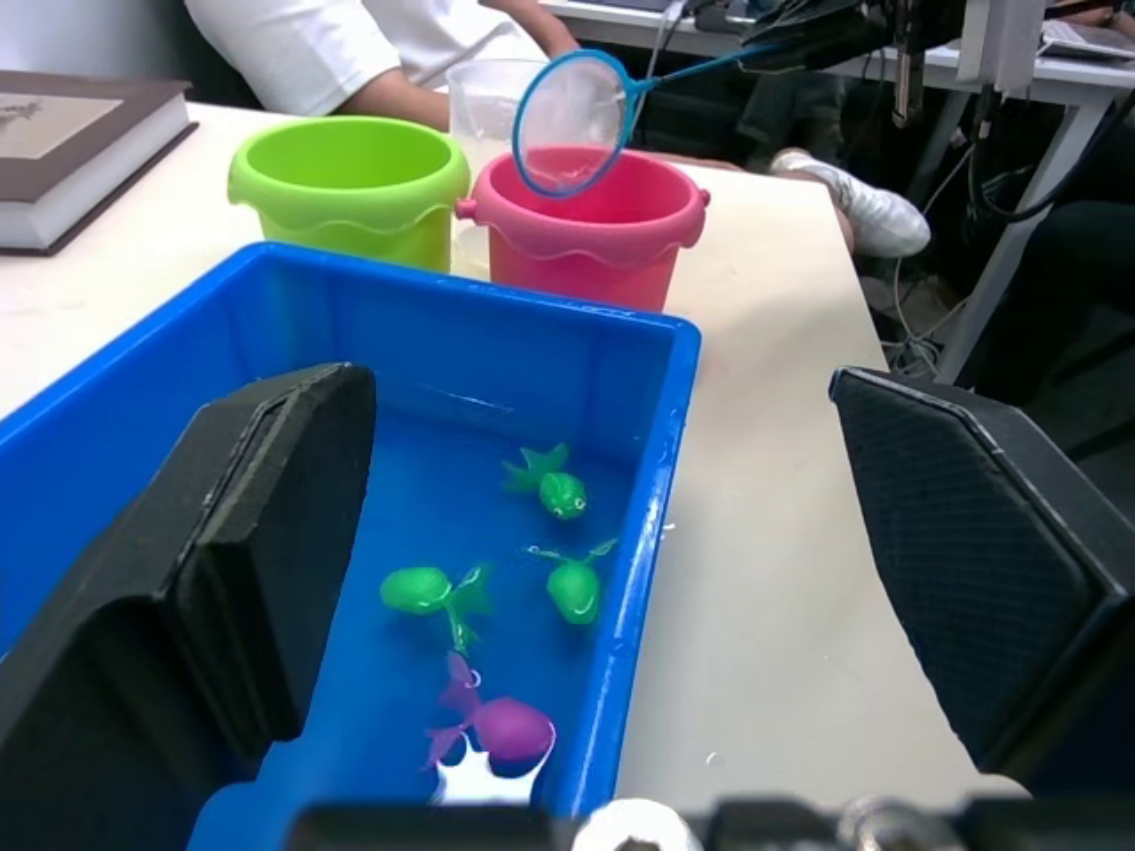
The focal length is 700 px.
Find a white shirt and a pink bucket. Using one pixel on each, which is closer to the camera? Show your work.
White shirt: pixel (305, 54), depth ≈ 78.5 cm
Pink bucket: pixel (605, 243), depth ≈ 30.2 cm
Compare the depths: 30.2 < 78.5
Closer to the camera: pink bucket
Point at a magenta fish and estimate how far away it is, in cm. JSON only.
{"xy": [515, 731], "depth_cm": 19.7}
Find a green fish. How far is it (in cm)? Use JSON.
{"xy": [561, 491], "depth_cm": 27.6}
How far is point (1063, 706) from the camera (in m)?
0.06
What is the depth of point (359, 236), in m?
0.32
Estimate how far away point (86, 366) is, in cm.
22.2
